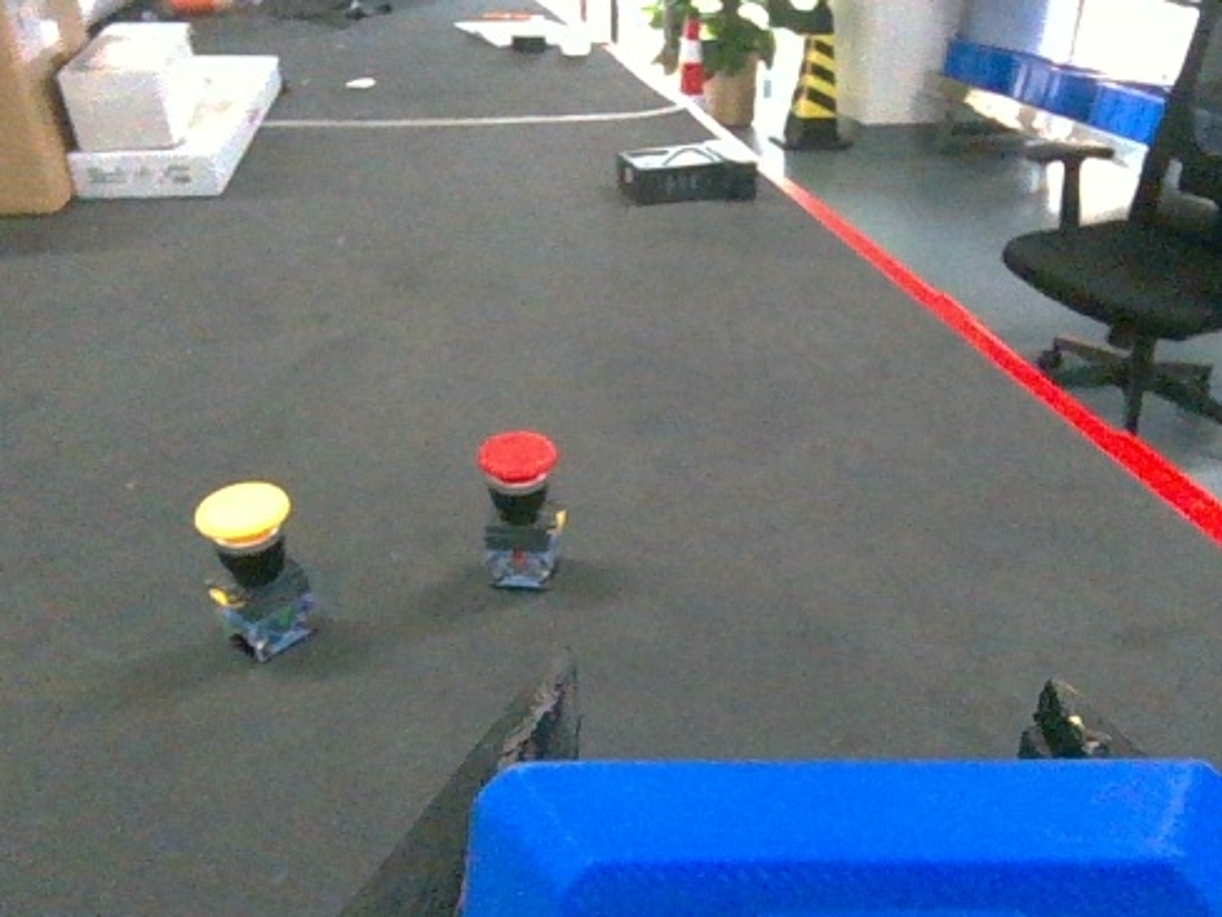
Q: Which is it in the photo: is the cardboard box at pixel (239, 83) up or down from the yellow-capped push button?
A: up
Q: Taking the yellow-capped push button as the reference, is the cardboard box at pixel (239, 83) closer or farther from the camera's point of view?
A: farther
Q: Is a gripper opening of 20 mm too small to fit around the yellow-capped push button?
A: yes
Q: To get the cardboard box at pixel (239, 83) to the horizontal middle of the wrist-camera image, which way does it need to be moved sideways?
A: right
